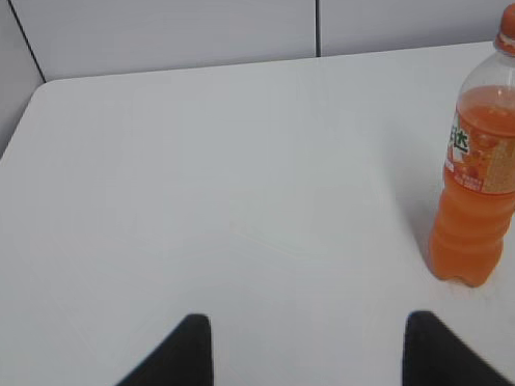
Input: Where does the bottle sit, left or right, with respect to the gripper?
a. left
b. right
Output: b.
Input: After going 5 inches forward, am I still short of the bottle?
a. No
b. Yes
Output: b.
